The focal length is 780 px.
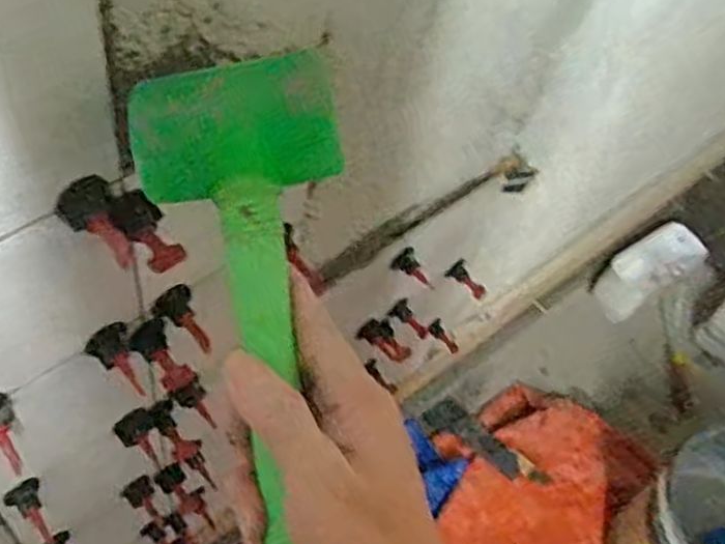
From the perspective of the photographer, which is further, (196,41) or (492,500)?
(492,500)

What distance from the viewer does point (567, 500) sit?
158.8 cm

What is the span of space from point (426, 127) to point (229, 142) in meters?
0.388

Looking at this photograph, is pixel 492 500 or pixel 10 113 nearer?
pixel 10 113

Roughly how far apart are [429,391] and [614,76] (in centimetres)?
81.3

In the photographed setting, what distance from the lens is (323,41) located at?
0.501 meters

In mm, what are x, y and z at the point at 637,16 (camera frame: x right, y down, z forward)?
(335, -317, 1003)

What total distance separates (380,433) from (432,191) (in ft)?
1.653

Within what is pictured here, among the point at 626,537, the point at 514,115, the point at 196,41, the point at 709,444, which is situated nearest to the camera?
the point at 196,41

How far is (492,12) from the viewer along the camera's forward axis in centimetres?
64.0

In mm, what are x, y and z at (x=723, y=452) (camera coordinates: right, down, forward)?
(607, 304, 1450)

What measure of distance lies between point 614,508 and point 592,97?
89.4cm

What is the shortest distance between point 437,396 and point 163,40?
135.7cm

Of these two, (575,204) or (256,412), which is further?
(575,204)

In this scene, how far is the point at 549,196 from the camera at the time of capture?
1.224 m

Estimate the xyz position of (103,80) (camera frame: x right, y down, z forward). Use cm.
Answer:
(-12.5, -9.3, 36.2)

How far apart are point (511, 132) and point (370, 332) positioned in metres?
0.277

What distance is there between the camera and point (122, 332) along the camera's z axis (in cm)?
53.9

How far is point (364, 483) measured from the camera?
1.060ft

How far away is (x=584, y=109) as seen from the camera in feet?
3.694

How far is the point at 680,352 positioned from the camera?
73.37 inches

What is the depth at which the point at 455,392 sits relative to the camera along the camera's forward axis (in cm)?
170.3

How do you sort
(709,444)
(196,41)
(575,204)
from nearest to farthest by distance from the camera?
(196,41)
(575,204)
(709,444)
